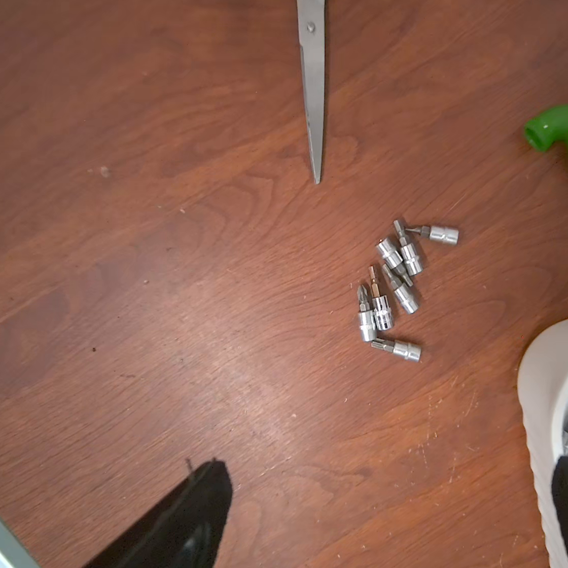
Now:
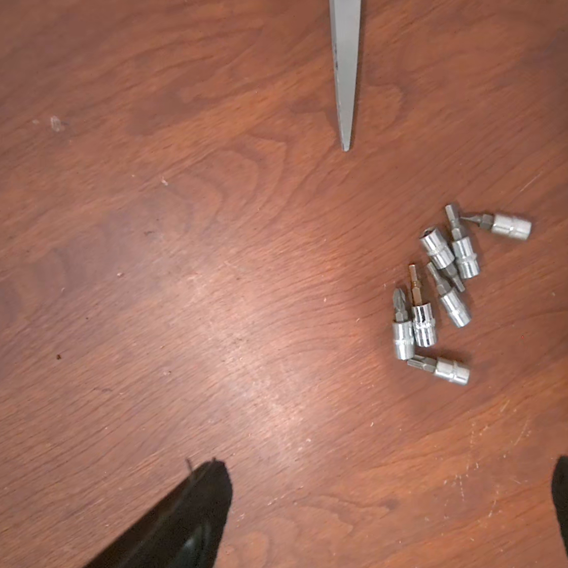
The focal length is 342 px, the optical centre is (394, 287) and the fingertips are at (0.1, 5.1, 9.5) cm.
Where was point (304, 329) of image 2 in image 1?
[288, 321]
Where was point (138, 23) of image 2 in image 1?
[167, 100]
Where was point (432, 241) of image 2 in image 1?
[384, 247]
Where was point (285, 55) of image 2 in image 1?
[272, 118]
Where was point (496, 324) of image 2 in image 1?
[441, 312]
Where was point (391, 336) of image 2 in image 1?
[357, 323]
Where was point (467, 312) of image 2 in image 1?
[416, 301]
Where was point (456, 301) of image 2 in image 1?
[406, 293]
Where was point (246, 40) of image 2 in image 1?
[244, 109]
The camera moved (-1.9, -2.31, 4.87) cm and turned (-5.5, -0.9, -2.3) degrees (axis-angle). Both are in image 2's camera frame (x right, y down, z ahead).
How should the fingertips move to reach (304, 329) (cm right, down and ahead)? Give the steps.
In image 1: (288, 321)
Lens distortion: small
Without the rotation = (288, 321) rotated by (5.5, 0.9, 2.3) degrees = (294, 284)
Disparity in y = 284 - 329 = -45 px
Pixels from centre = 284 - 287 = -3 px
Depth = (focal length * move down - pixels from centre * move ahead) / disparity = (342 * (-2.31) - (-3) * 4.87) / (-45) = (-790.02 - (-14.61)) / (-45) = -775.41 / (-45) = 17.2 cm
Right of the camera = (x - centre x) * depth / focal length = (304 - 394) * 17.2 / 342 = -4.5 cm
Down from the camera = (y - centre y) * depth / focal length = (329 - 287) * 17.2 / 342 = 2.1 cm
From the fingertips = (right, down, depth) - fingertips = (-4.5, 2.1, 17.2) - (0.1, 5.1, 9.5) = (-4.6, -3.0, 7.7) cm
Between the fingers? no
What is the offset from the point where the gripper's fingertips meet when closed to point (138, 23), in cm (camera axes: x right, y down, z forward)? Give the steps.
In image 1: (167, 100)
Lens distortion: small
Without the rotation = (167, 100) rotated by (5.5, 0.9, 2.3) degrees = (170, 48)
Disparity in x = 170 - 138 = 32 px
Pixels from centre = 170 - 394 = -224 px
Depth = (focal length * move right - pixels from centre * move ahead) / disparity = (342 * (-1.9) - (-224) * 4.87) / 32 = (-649.8 - (-1090.88)) / 32 = 441.08 / 32 = 13.8 cm
Right of the camera ~ -10.4 cm
Down from the camera ~ -10.0 cm
From the fingertips = (right, down, depth) - fingertips = (-10.4, -10.0, 13.8) - (0.1, 5.1, 9.5) = (-10.5, -15.1, 4.3) cm
Between the fingers? no
